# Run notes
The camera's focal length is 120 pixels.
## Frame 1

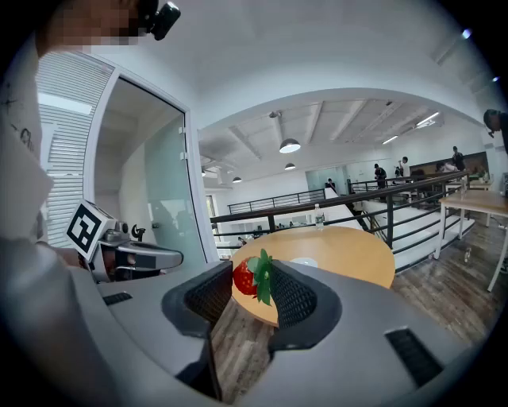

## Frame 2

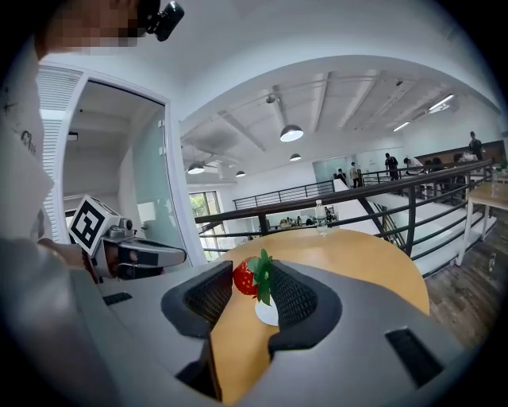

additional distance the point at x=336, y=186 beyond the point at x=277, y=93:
8.0 feet
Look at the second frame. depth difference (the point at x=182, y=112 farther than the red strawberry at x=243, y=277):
3.3 feet
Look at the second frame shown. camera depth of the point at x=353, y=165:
16.3 feet
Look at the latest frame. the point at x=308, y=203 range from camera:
2.9 feet
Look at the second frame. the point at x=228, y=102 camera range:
3.5 feet
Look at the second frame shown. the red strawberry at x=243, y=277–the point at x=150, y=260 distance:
0.5 feet
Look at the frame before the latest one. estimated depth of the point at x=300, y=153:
19.7 feet
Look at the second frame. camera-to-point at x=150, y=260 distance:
0.4 feet
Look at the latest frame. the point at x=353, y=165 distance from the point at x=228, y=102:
22.0 feet
